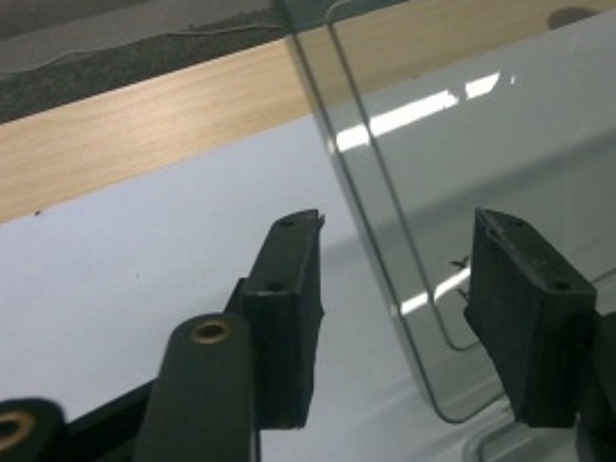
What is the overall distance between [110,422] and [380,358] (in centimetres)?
12.3

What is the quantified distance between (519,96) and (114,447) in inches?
9.68

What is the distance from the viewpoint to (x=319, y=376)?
6.97 inches

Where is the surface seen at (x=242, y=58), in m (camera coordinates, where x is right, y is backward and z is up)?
(-0.041, -0.316, 0.110)

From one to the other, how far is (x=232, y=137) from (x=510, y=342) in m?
0.22

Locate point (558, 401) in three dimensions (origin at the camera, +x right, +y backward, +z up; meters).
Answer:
(0.039, -0.074, -0.027)

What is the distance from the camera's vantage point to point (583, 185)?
0.21 m

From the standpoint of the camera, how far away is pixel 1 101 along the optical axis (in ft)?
4.24

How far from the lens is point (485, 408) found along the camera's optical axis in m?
0.16

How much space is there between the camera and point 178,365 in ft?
0.22

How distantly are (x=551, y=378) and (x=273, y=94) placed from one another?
25.2 centimetres

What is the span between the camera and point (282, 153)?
0.788 feet

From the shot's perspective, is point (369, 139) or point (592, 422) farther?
point (369, 139)

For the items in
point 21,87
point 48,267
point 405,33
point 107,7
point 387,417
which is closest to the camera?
point 387,417

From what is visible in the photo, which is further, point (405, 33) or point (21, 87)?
point (21, 87)

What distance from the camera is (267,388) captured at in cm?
8.1

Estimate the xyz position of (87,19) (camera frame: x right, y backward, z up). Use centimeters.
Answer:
(-63.8, -147.9, 61.8)

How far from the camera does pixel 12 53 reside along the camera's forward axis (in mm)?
1401

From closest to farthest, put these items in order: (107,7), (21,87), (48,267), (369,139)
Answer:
(48,267) → (369,139) → (21,87) → (107,7)

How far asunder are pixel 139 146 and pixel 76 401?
14.5cm

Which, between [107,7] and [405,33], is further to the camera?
[107,7]

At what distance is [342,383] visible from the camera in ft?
0.57

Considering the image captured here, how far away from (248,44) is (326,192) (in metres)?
1.27
